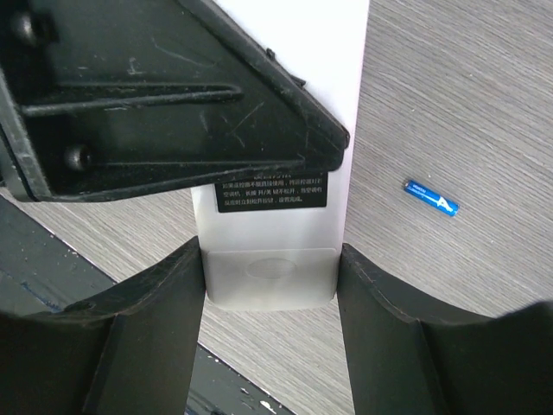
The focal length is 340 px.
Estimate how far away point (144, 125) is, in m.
0.086
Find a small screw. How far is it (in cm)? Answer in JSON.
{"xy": [78, 155], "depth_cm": 8.4}
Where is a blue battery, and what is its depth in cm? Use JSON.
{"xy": [450, 207], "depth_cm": 25.5}
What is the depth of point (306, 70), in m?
0.096
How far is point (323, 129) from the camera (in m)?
0.094
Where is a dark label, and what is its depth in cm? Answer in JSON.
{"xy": [287, 190], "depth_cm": 11.2}
